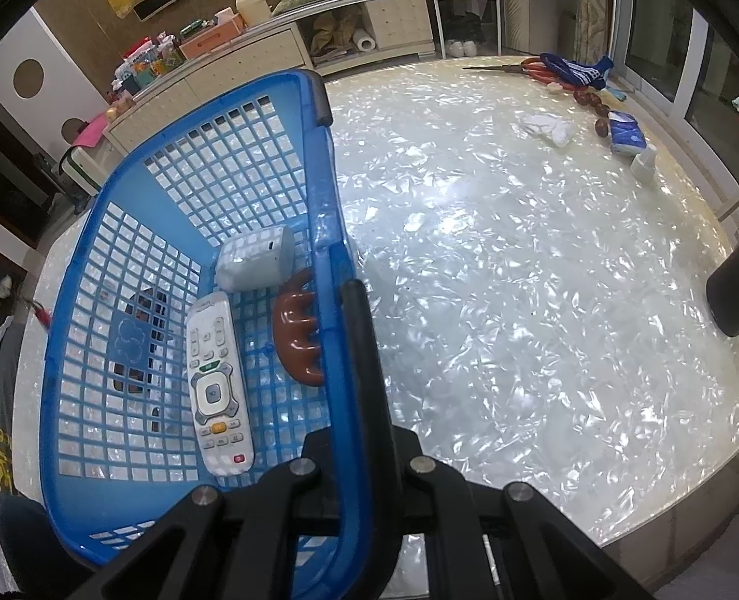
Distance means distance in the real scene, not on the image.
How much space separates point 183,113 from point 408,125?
61.35 inches

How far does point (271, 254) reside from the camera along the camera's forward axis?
0.223 metres

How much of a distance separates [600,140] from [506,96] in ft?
0.421

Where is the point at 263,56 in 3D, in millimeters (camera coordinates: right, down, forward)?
(-473, -1148, 1101)

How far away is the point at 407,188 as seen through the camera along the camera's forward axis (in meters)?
0.269

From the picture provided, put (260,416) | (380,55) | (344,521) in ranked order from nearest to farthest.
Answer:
(344,521)
(260,416)
(380,55)

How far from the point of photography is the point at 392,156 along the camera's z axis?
0.294 m

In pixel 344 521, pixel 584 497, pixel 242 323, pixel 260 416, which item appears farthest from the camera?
pixel 242 323

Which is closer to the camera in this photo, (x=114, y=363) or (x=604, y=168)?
(x=114, y=363)

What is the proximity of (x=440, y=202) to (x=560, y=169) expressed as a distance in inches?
5.21

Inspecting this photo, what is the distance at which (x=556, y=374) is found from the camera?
0.178 m

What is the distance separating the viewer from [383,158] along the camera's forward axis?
0.295 metres

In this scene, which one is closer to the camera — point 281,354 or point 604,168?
point 281,354

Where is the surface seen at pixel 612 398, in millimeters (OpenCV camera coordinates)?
(165, 62, 161)

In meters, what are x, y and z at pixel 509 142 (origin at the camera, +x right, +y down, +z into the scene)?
(0.143, -0.162, 0.274)

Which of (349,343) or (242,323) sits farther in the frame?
(242,323)

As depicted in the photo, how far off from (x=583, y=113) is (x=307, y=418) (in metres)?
0.455

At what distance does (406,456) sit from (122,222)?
0.778 ft

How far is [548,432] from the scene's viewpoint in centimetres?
16.4

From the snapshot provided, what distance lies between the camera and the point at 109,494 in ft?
0.358

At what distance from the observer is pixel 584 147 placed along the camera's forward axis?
0.257 metres

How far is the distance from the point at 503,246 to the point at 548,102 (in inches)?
10.08

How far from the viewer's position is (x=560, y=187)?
0.239 m
